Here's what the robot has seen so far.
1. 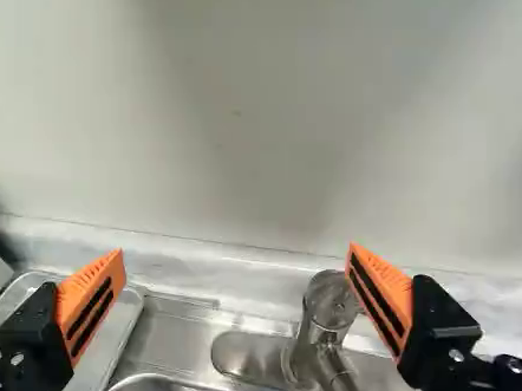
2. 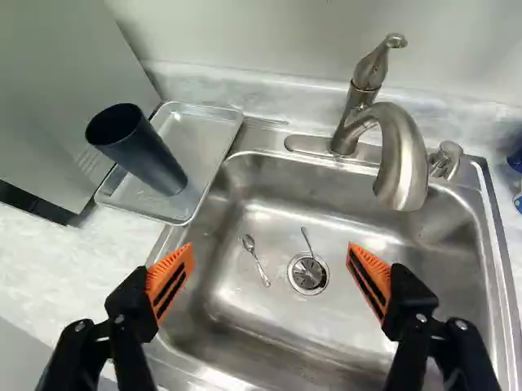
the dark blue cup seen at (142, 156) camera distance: 31 cm.
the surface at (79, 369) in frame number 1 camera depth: 36 cm.
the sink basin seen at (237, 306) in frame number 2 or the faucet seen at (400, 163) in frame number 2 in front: The faucet.
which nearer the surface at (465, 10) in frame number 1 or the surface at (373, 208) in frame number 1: The surface at (465, 10) in frame number 1.
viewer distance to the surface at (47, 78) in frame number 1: 26 cm.
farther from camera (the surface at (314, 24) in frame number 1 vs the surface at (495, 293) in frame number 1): The surface at (495, 293) in frame number 1.
